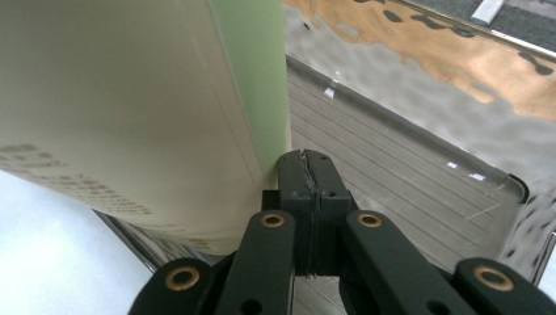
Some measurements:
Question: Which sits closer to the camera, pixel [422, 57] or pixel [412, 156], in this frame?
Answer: Looks like pixel [422, 57].

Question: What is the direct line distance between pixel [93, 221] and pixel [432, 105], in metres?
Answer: Straight line: 0.217 m.

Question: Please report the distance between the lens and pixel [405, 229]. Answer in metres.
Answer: Around 0.159 m.

